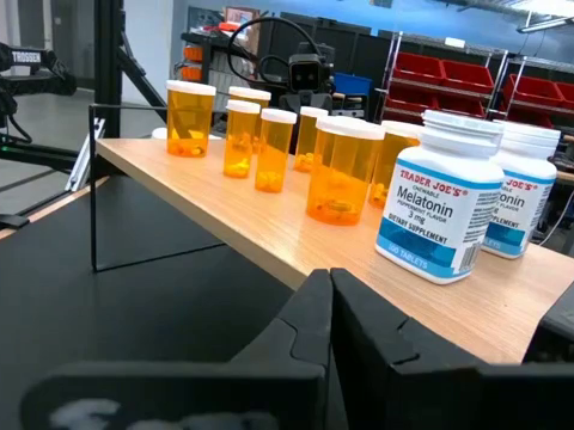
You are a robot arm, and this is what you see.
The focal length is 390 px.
1. How far is pixel (224, 231) from me, looking through this camera? [inches] Round it. Answer in JSON.
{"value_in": 9}
2. From where the camera is, is pixel (20, 281) the more distant one compared to pixel (44, 247)? Answer in JSON.
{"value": false}
3. Quick check: how far is pixel (44, 247) from pixel (224, 231)? [inches] Round it. Answer in JSON.
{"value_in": 13}
4. From the camera, how far is pixel (12, 259)? [inches] Round it. Answer in JSON.
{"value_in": 17}
5. Depth check: is pixel (482, 394) in front of pixel (526, 20) from the camera's point of view? Answer in JSON.
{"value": true}
6. What is the distance between the camera and pixel (301, 98)? [inches] Round it. Answer in JSON.
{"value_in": 22}
